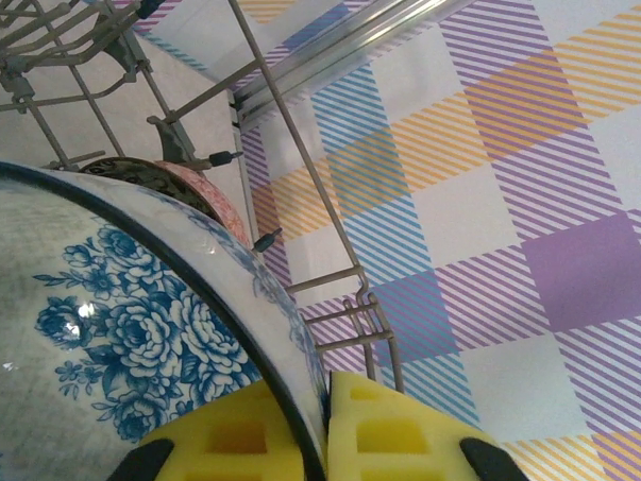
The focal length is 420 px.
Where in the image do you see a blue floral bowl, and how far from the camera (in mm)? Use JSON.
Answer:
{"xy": [102, 332], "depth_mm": 125}

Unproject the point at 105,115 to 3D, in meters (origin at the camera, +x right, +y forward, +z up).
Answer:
(-0.178, 0.339, 0.104)

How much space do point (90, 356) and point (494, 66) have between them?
45.8 cm

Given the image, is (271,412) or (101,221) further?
(101,221)

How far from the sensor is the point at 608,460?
35.8 centimetres

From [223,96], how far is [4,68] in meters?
0.288

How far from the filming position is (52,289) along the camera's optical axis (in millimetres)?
116

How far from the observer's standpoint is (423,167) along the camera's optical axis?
46.5cm

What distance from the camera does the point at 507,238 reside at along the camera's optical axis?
0.416 m

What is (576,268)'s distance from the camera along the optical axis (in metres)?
0.384

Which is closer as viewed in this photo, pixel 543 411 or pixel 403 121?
pixel 543 411

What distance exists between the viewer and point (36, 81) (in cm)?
29.6

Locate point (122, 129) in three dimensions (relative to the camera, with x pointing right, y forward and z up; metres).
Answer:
(-0.170, 0.351, 0.096)

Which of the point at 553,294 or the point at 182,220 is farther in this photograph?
the point at 553,294

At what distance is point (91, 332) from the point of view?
0.410 feet

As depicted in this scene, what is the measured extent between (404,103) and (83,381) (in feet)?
1.458

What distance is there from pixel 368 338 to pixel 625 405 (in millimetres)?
239

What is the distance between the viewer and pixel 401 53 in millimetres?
493
